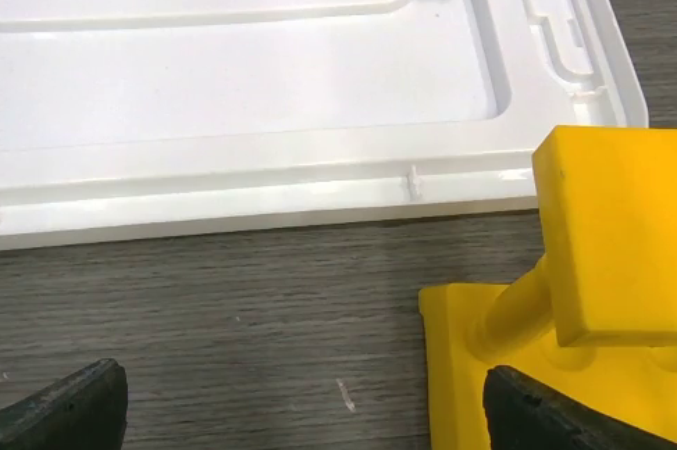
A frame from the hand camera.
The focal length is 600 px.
Along the gripper's pointing direction, how far is the fingertip plane from the white lid @ (x=171, y=92)?
a. 0.107 m
b. 0.216 m
Answer: a
Side offset from my fingertips to the white lid @ (x=171, y=92)?
a. left: 0.047 m
b. right: 0.047 m
Answer: a
